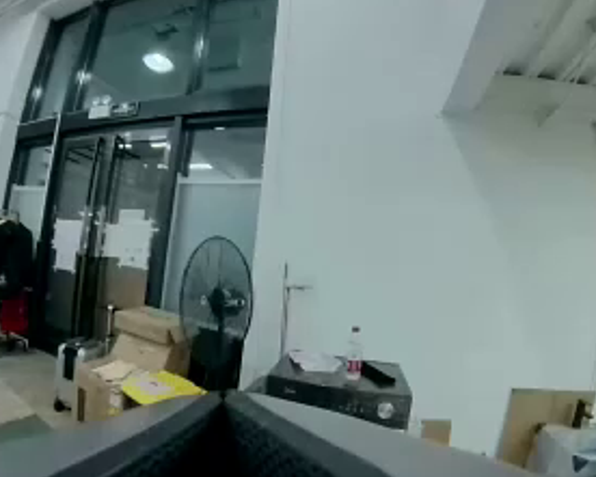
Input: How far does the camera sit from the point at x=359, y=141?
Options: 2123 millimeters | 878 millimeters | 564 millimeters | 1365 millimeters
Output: 2123 millimeters
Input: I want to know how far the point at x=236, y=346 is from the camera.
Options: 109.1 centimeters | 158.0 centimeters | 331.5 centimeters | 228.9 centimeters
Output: 228.9 centimeters
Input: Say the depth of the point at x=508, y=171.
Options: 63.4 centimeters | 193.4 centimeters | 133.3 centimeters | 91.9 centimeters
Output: 193.4 centimeters
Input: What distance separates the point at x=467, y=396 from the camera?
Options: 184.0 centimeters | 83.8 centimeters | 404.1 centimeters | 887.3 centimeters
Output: 184.0 centimeters
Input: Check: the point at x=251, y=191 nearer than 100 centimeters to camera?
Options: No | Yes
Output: No
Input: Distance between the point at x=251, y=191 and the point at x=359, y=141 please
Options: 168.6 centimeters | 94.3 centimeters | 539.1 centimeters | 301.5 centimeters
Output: 94.3 centimeters
